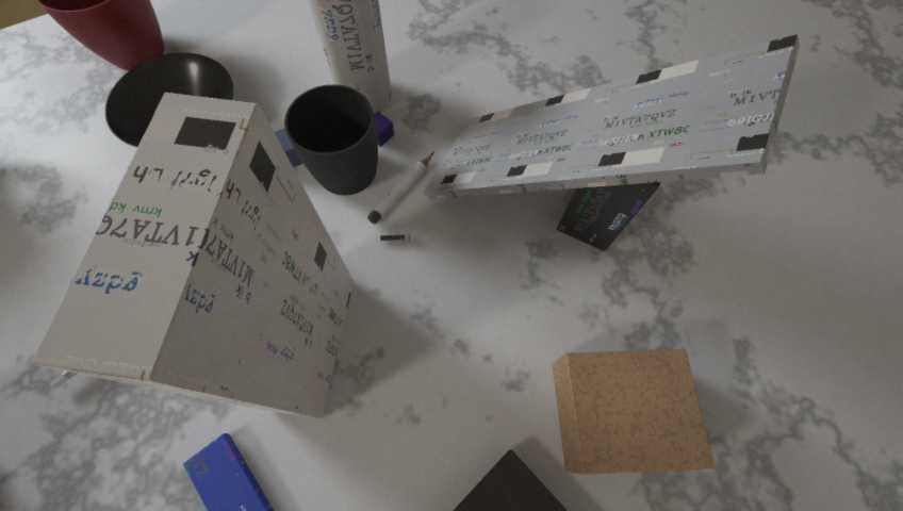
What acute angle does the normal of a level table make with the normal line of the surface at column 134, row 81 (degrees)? ~49 deg
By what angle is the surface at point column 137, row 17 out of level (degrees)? ~84 deg
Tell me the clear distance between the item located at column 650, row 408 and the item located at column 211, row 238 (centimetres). ~16.6 cm
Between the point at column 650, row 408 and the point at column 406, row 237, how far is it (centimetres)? ~22.2 cm
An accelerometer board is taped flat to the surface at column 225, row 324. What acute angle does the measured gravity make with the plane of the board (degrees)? ~0 deg
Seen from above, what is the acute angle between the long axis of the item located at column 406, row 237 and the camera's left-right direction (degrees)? ~3 deg
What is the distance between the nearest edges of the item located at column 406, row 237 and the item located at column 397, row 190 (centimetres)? ~1.2 cm
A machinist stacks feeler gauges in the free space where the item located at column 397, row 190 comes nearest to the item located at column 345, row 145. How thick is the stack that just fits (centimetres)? ~2.0 cm
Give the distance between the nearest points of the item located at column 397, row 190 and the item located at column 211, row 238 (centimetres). ~5.3 cm
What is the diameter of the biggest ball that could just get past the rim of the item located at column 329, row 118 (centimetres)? ~6.5 cm
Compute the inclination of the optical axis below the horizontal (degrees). ~67 deg
